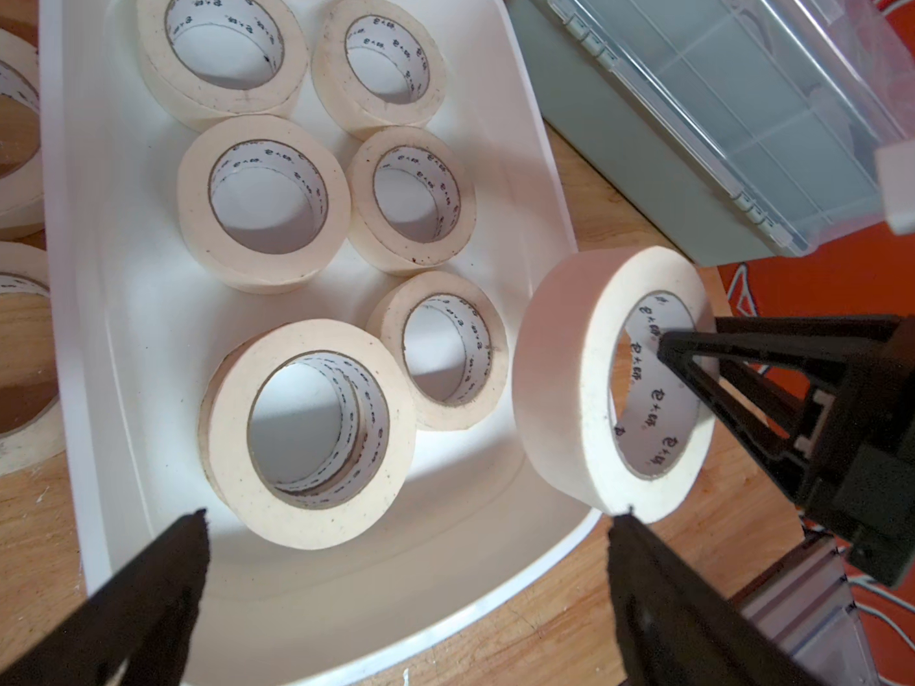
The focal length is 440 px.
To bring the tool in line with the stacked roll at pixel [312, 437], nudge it left.
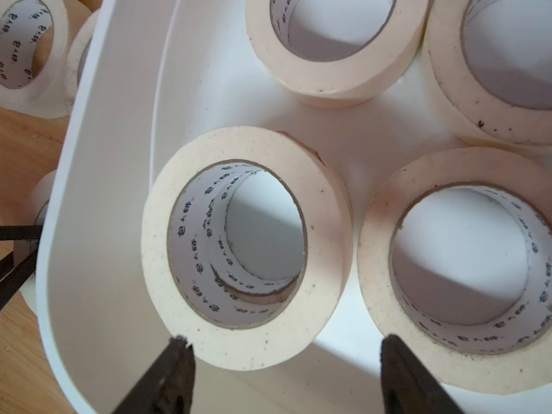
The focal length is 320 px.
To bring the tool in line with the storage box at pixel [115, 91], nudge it left.
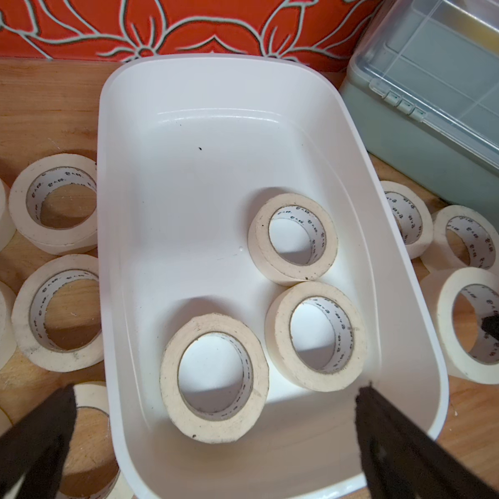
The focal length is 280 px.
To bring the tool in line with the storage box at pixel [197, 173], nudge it left.
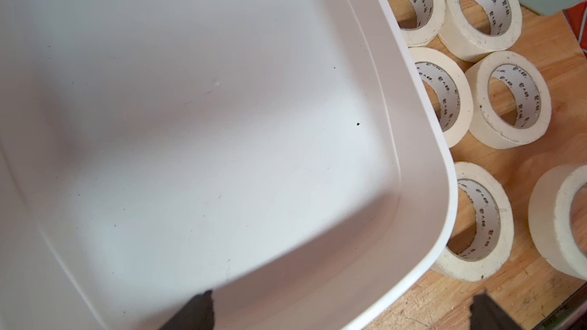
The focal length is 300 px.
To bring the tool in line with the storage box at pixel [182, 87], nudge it left.
